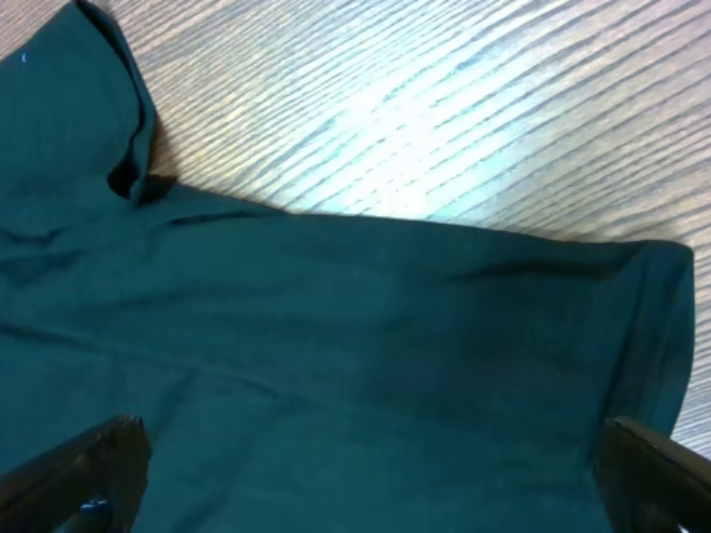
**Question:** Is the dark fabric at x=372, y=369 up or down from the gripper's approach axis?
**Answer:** Down.

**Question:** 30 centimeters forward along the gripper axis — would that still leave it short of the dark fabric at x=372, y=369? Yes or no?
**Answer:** No.

